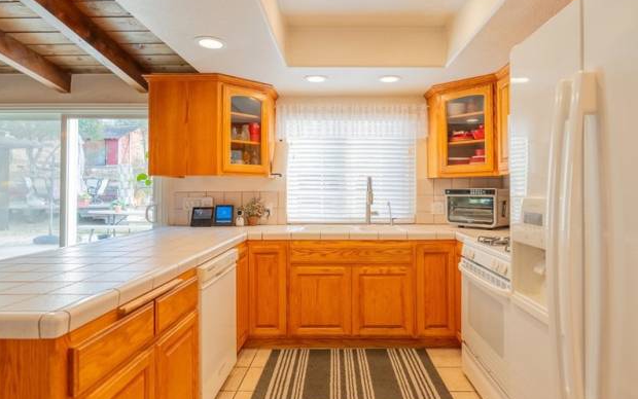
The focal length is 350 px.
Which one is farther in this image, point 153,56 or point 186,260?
point 153,56

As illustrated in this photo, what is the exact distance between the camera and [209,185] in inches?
129

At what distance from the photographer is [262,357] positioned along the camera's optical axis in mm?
2492

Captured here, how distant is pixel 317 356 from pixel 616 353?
6.87 feet

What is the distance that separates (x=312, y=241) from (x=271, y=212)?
80 cm

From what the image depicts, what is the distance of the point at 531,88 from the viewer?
3.29 ft

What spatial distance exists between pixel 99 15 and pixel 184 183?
1.40 meters

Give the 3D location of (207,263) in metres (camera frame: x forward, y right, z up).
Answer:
(1.83, -0.57, -0.33)

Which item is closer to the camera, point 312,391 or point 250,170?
point 312,391

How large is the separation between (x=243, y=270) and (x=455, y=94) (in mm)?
2208

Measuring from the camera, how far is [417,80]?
2784 millimetres

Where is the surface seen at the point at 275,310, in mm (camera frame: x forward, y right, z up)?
(2608, -316, -830)

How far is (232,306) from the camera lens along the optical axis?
7.19 feet

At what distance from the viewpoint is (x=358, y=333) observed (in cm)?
257

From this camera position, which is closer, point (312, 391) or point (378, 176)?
point (312, 391)

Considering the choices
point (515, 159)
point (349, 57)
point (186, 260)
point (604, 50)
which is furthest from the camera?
point (349, 57)

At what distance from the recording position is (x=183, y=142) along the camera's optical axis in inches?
112

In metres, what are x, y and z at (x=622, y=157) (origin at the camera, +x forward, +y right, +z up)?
(0.65, 0.61, 0.08)

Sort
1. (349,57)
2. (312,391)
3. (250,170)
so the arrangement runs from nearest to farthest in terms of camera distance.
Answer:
(312,391)
(349,57)
(250,170)

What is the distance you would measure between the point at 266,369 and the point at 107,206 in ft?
6.93

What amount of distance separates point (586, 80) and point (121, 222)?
139 inches

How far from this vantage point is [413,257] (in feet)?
8.42

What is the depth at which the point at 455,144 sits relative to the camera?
291cm
